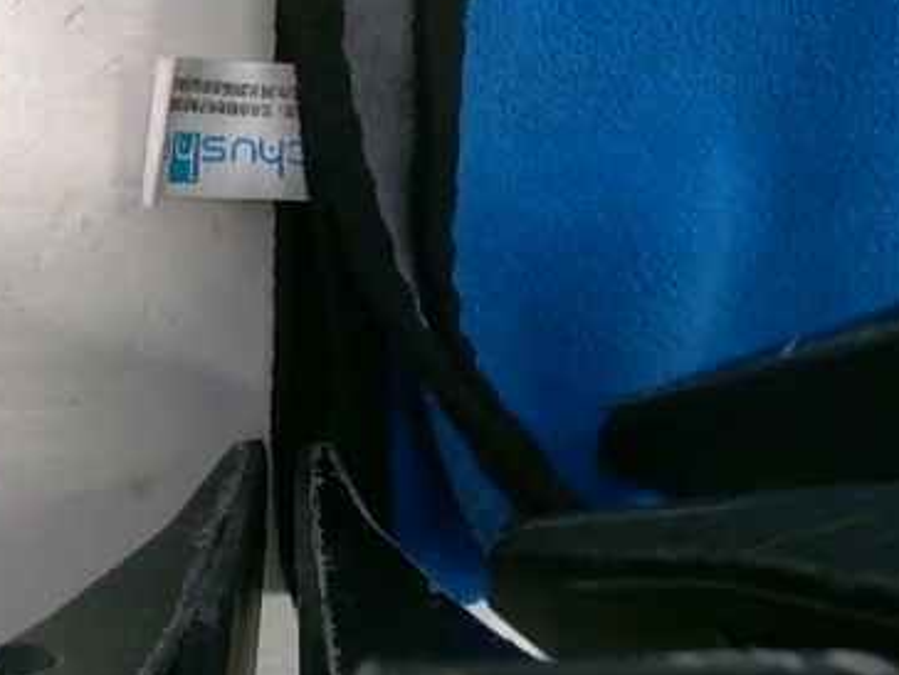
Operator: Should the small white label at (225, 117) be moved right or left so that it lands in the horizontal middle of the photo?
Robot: Right.
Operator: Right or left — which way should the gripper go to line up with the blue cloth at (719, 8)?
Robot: Right.
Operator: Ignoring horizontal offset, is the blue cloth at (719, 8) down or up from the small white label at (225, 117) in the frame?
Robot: Up.
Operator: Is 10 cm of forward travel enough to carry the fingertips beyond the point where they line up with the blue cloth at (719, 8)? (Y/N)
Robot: Y.
